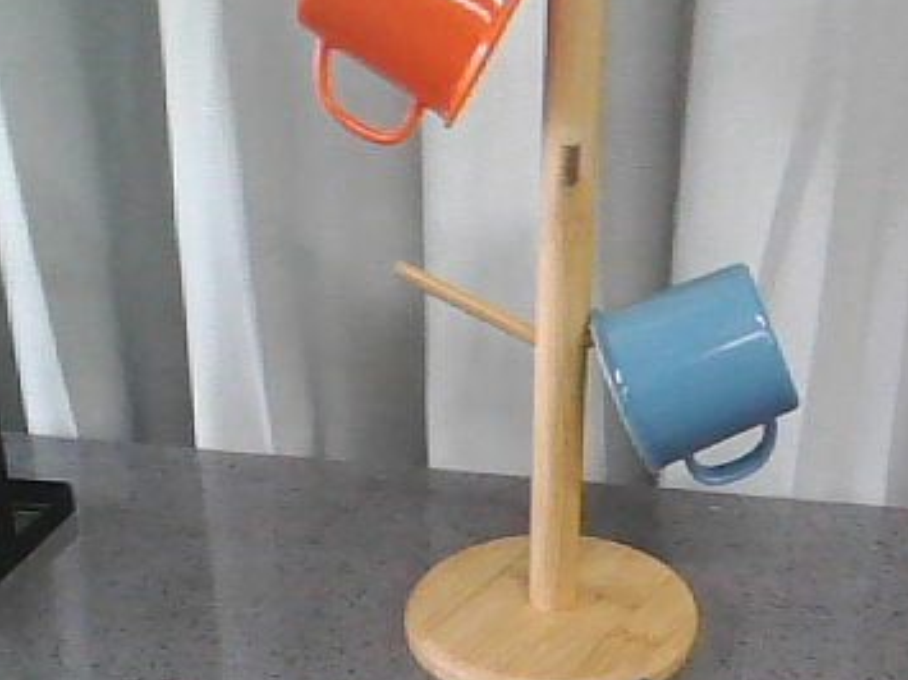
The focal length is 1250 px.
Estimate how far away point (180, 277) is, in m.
0.71
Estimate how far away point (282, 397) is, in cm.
71.7
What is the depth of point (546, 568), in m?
0.55
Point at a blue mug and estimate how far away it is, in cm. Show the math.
Position in the image: (694, 364)
Edge pixels: (620, 412), (782, 356)
Apparent span = √((782 - 620)² + (412 - 356)²) = 171 px
Physical span ≈ 6.7 cm
Depth = focal length × physical span / apparent span = 1250 × 6.7 / 171 = 49.0 cm
